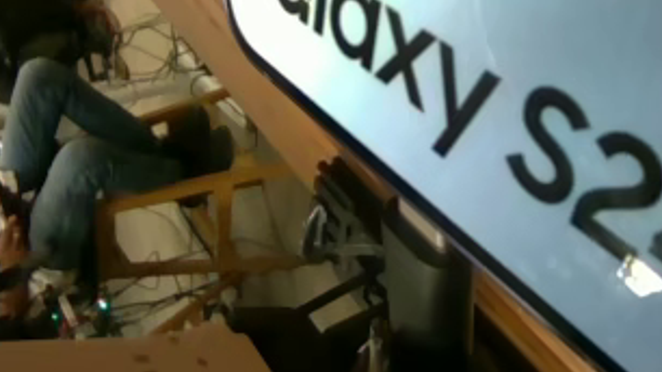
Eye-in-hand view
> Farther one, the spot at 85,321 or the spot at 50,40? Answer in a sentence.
The spot at 50,40 sits farther back.
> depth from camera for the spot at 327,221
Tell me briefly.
Looks like 1.8 ft.
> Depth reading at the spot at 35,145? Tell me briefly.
Somewhere near 6.9 ft.
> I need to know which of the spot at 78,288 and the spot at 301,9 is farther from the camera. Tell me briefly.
The spot at 78,288, I'd say.
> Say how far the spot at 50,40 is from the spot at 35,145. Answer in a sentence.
That's roughly 6.2 ft.
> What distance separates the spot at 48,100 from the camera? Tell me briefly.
About 6.8 ft from the camera.
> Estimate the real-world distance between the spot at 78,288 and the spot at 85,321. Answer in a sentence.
That's roughly 0.3 ft.
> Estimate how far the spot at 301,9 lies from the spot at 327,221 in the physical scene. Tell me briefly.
Roughly 1.5 ft.
